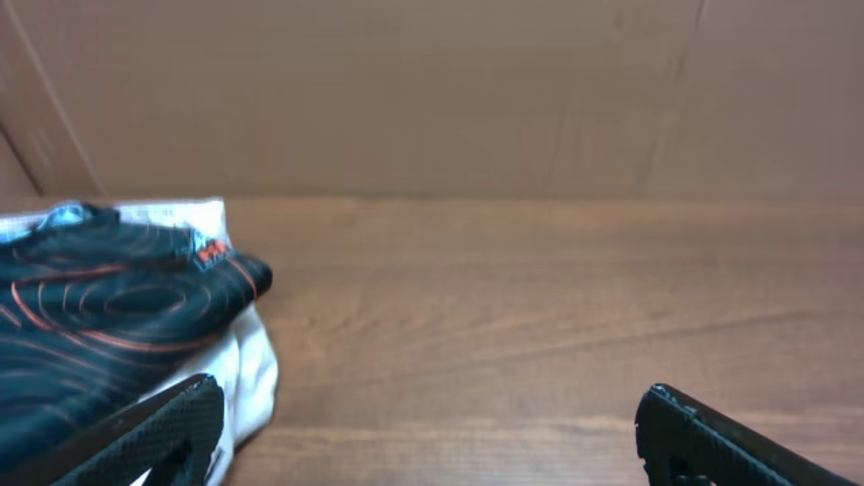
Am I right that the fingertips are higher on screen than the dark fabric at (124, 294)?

No.

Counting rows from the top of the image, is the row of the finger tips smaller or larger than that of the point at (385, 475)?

The row number is smaller for the finger tips.

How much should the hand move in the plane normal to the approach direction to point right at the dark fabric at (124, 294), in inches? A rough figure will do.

It's 8 inches left and 4 inches down in the gripper's frame.

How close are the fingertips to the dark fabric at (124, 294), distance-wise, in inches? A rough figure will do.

That's about 12 inches.

